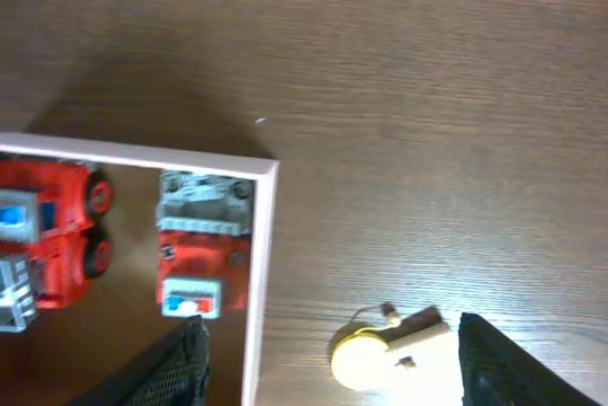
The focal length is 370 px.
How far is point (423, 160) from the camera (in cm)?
28.2
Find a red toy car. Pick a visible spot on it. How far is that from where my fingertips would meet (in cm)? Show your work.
Where the fingertips would meet: pixel (322, 336), depth ≈ 9.5 cm
Red toy car: pixel (68, 249), depth ≈ 22.7 cm
Ahead = object depth − fingertip depth = 22.7 − 9.5 = 13.2 cm
Right of the fingertips ≈ -16.0 cm
Down from the fingertips ≈ -0.5 cm
Total distance = √(ahead² + right² + down²) = √(13.2² + (-16.0)² + (-0.5)²) = 20.7 cm
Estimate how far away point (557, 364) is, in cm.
32.4
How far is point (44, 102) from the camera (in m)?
0.26
